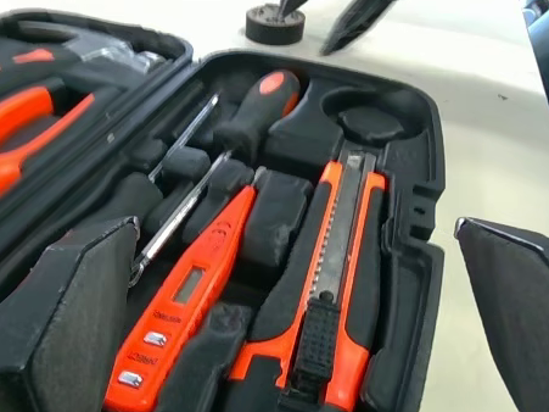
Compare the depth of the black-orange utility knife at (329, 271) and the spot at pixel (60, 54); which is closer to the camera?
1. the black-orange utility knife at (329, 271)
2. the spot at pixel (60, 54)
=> 1.
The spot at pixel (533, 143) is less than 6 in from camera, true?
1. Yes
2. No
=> 2.
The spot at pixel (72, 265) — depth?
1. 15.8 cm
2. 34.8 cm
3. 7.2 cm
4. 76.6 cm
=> 3.
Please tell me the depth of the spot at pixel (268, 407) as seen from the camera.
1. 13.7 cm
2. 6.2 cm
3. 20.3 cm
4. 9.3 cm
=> 1.
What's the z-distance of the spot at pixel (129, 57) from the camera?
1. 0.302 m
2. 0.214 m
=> 1.
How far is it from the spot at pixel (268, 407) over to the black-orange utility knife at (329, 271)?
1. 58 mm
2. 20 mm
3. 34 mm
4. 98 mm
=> 1.
